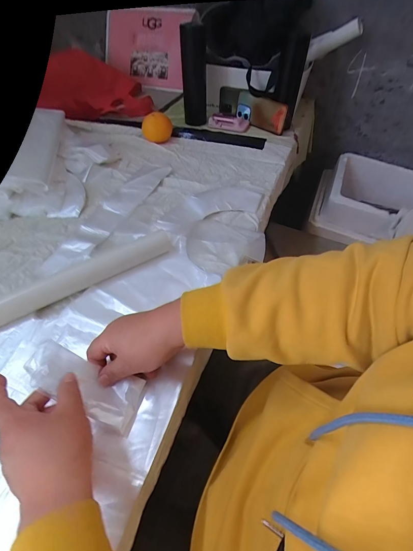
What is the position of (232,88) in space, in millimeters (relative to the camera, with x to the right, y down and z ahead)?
(68, -485, 773)

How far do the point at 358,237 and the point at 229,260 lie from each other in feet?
1.827

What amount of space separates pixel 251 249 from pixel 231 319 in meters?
0.251

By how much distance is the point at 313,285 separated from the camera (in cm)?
27.6

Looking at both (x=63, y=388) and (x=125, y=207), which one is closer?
(x=63, y=388)

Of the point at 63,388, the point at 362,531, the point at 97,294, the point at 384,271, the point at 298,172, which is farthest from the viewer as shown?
the point at 298,172

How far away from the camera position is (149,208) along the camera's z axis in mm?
588

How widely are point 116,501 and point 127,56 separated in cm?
123.1

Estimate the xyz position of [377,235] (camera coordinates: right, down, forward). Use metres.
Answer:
(0.486, -0.113, 0.845)

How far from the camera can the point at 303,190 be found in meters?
1.155

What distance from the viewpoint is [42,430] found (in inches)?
10.29

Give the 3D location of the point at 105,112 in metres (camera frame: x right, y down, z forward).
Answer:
(-0.284, -0.459, 0.846)

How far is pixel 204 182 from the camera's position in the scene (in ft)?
2.099

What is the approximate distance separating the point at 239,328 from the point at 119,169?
0.542 m

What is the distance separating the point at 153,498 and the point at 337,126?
41.49 inches

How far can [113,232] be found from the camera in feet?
1.792

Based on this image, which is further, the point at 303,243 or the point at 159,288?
the point at 303,243

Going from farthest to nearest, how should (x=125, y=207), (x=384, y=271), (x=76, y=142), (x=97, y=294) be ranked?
(x=76, y=142)
(x=125, y=207)
(x=97, y=294)
(x=384, y=271)

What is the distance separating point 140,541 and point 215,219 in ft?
1.670

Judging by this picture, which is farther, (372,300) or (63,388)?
(63,388)

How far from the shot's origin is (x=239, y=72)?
0.720 meters

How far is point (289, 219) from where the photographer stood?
126.7cm

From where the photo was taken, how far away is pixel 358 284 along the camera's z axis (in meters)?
0.275
